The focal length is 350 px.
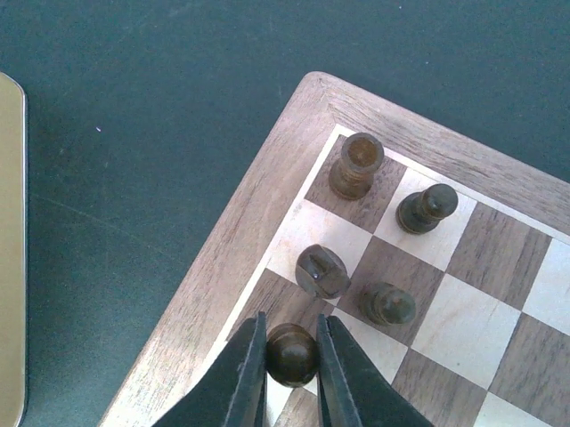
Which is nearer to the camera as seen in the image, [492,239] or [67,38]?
[492,239]

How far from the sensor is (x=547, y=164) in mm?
159

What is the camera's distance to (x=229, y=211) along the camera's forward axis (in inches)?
5.41

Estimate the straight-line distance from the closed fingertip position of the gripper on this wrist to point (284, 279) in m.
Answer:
0.04

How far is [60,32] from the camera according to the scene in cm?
18.5

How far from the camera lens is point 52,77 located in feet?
0.59

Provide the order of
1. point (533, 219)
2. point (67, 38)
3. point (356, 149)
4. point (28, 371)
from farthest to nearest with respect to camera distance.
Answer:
point (67, 38) → point (28, 371) → point (533, 219) → point (356, 149)

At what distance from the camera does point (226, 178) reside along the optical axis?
165 mm

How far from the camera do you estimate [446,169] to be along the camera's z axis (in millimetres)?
136

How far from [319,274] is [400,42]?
13.9 cm

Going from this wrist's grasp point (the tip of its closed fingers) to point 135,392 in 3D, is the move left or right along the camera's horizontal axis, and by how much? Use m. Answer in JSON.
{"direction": "left", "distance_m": 0.056}

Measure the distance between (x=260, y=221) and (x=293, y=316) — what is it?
0.123 feet

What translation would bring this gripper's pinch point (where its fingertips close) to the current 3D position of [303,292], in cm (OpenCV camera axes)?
(0.5, -0.4, 3.4)

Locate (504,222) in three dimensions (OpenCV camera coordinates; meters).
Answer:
(0.084, 0.003, 0.130)

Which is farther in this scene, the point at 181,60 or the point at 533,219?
the point at 181,60

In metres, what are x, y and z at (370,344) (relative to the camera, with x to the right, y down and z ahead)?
(0.032, 0.047, 0.125)

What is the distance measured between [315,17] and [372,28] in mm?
30

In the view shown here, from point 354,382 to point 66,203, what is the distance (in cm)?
16.2

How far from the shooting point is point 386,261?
0.13 m

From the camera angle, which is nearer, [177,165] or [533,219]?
[533,219]

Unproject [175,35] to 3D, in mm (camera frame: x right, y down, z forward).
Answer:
(-55, -94, 181)

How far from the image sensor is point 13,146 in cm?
16.9

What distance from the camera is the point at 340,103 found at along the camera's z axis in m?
0.14

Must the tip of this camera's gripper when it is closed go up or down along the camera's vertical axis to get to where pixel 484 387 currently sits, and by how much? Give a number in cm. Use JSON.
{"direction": "down", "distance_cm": 2.7}

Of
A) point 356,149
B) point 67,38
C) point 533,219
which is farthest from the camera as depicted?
point 67,38

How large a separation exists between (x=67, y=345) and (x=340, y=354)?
141 mm
